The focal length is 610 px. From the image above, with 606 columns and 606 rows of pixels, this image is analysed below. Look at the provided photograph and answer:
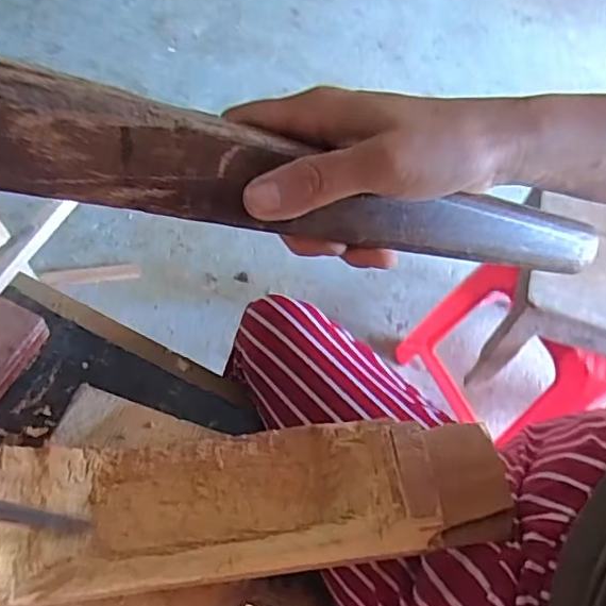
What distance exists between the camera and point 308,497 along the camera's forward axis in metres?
0.404

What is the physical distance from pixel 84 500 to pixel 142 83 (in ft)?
4.891

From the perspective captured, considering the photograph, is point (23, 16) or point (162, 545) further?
point (23, 16)

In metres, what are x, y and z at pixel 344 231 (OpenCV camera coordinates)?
(0.019, -0.034, 0.287)

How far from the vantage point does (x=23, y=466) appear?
0.379 m

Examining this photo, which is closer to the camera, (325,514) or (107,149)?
(107,149)

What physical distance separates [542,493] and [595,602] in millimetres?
70

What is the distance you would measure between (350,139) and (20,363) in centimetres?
42.9

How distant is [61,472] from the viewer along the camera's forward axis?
38.9cm

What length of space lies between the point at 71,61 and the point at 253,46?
516 mm

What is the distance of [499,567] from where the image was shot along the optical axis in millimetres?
364

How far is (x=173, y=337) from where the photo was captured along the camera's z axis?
4.328 ft

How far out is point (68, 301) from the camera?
67.6cm

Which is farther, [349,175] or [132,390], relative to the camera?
[132,390]

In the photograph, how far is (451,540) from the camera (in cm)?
38.8

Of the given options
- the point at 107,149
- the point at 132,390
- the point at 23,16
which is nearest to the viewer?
the point at 107,149

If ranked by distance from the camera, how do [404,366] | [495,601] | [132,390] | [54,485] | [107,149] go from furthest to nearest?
[404,366]
[132,390]
[54,485]
[495,601]
[107,149]

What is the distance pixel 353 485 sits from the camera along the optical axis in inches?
15.20

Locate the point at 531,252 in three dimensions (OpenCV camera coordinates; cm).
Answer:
(12.1, -2.7, 33.4)

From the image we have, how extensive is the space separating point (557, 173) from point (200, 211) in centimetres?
17.5

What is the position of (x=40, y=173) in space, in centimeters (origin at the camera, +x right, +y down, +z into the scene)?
(-9.9, -4.9, 22.6)

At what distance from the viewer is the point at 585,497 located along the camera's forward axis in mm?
363

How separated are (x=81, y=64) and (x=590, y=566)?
1.674 meters
